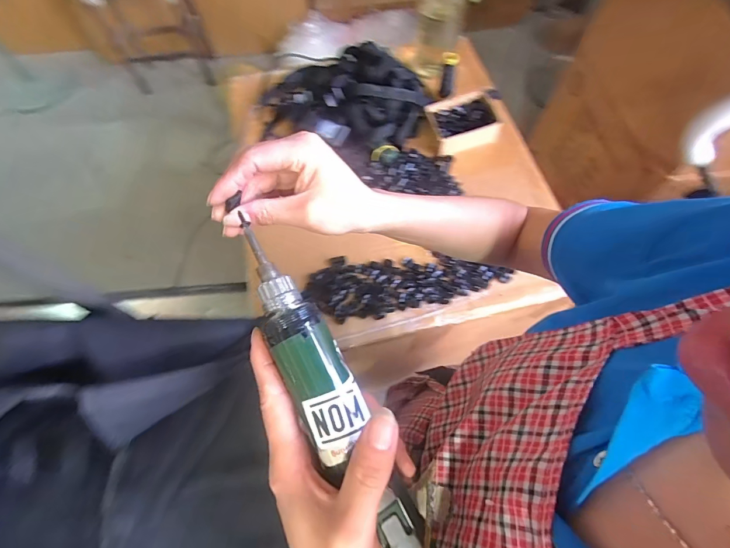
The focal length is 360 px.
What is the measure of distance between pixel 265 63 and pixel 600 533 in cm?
238.1

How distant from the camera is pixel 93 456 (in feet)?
0.985

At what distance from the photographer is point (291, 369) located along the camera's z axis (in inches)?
8.73

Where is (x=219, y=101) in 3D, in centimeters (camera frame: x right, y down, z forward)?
(-77.1, -91.3, 189.2)

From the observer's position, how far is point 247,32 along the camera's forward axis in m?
1.903

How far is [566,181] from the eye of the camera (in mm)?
1435

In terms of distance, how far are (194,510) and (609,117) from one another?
4.522 ft

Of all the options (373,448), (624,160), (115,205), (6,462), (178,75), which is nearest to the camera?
(373,448)

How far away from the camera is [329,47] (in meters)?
1.964

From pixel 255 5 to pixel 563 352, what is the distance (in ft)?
6.974

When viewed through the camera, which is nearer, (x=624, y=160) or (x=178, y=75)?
(x=624, y=160)

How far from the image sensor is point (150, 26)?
5.594ft

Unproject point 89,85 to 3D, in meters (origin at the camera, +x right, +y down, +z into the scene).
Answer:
(-1.462, -1.000, 1.899)

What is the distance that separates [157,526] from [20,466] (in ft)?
0.494

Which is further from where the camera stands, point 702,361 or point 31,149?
point 31,149

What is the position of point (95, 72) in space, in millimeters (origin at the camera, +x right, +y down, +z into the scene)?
(-1448, -1081, 1921)

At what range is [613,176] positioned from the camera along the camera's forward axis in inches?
46.17

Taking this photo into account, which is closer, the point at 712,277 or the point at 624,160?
the point at 712,277

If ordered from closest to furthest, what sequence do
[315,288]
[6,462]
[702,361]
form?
[702,361]
[6,462]
[315,288]

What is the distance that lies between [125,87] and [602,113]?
215.2 centimetres

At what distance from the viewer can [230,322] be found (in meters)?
0.329

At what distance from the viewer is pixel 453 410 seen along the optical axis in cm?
34.5

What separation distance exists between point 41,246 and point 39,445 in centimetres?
153.5
